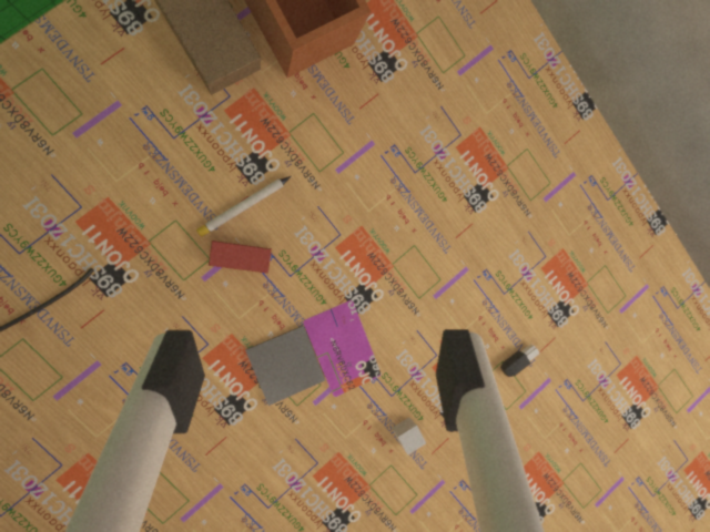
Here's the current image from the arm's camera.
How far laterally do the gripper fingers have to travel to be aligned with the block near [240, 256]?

8.9 centimeters to the left

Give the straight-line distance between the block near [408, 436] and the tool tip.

around 33.7 centimeters

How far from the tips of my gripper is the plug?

around 38.6 centimeters

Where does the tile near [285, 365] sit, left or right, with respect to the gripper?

left

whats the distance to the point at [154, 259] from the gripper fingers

around 31.0 centimeters

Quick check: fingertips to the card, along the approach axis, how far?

around 20.7 centimeters

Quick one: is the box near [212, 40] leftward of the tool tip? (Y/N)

Y

